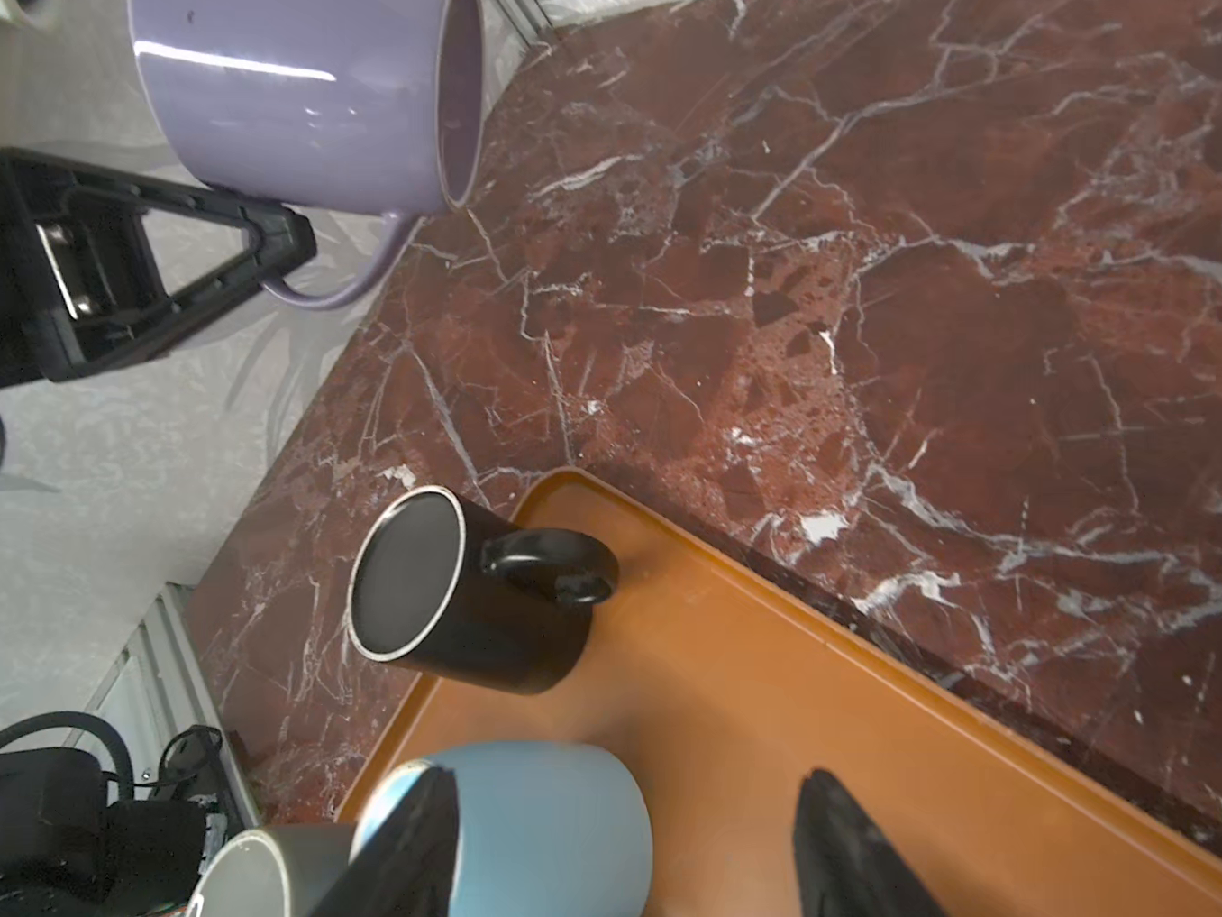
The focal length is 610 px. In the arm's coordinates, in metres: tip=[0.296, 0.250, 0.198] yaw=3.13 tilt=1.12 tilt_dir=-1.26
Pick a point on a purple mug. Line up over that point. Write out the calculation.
Purple mug: pixel (299, 71)
Spot straight below the gripper: (884, 824)
Error right in the image ≈ -0.073 m
Error up in the image ≈ 0.180 m
Image right, in the arm's axes = (cos(yaw), sin(yaw)) = (cos(3.13), sin(3.13)) = (-1.000, 0.012)
Image up, in the arm's axes = (-sin(yaw), cos(yaw)) = (-0.012, -1.000)
Move = error right × image right + error up × image up = -0.073 × (-1.000, 0.012) + 0.180 × (-0.012, -1.000) = (0.071, -0.181) m
Target = tip + move = (0.296, 0.250) + (0.071, -0.181) = (0.367, 0.069) m
Distance to move = √(0.071² + (-0.181)²) = 0.194 m
Lined up to begin with (within 0.02 m)? 0.194 ≥ 0.02, so no
